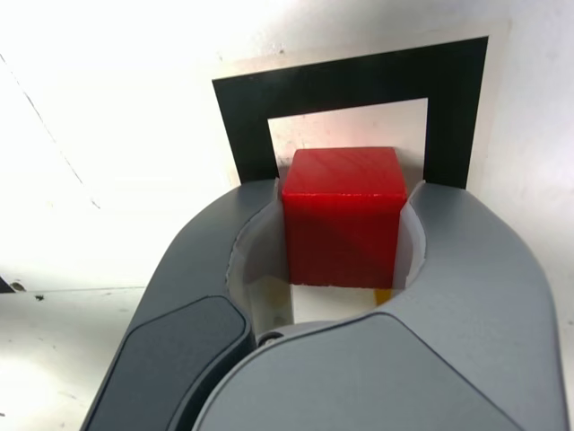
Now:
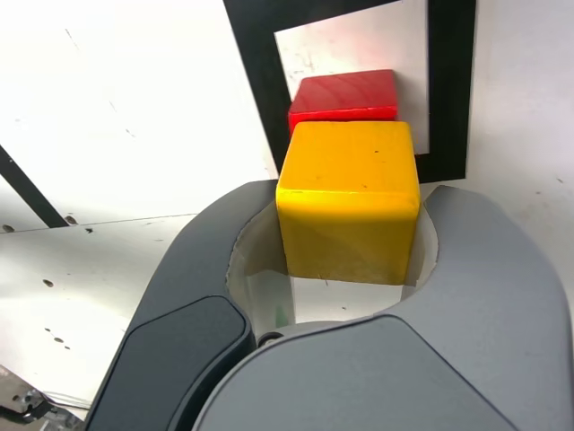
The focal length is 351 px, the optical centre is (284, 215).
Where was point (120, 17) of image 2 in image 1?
[92, 89]
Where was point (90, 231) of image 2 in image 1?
[40, 298]
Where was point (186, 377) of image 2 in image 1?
on the gripper
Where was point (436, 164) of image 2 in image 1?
hidden
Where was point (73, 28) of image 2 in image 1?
[34, 95]
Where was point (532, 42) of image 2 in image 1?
[528, 150]
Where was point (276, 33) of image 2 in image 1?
[270, 121]
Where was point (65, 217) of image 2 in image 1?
[10, 284]
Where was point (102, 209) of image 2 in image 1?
[57, 278]
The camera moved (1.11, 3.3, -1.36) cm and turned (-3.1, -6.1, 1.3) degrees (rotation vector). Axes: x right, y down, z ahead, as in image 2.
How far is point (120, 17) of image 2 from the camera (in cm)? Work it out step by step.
Same point in image 1: (92, 89)
Lens distortion: small
With the camera's turn undone = (92, 89) rotated by (3.1, 6.1, -1.3) degrees = (132, 78)
Disparity in y = 78 - 17 = 61 px
Pixels from centre = 78 - 215 = -137 px
Depth = (focal length * move down - pixels from centre * move ahead) / disparity = (351 * 3.3 - (-137) * (-1.36)) / 61 = (1158.3 - 186.32) / 61 = 971.98 / 61 = 15.9 cm
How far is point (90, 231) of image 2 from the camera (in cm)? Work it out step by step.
Same point in image 1: (40, 298)
Lens distortion: small
With the camera's turn undone = (40, 298) rotated by (3.1, 6.1, -1.3) degrees = (96, 278)
Disparity in y = 278 - 231 = 47 px
Pixels from centre = 278 - 215 = 63 px
Depth = (focal length * move down - pixels from centre * move ahead) / disparity = (351 * 3.3 - 63 * (-1.36)) / 47 = (1158.3 - (-85.68)) / 47 = 1243.98 / 47 = 26.5 cm
